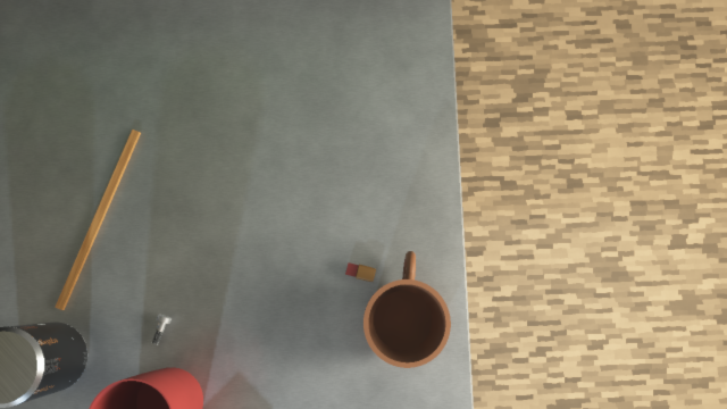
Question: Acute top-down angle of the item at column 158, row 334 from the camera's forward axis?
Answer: 18°.

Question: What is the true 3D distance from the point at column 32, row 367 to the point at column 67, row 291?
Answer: 5.0in.

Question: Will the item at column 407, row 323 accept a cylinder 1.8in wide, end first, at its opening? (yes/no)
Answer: Yes.

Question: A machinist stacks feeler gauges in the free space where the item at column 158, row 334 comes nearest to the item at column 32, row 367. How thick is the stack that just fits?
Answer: 2.8in.

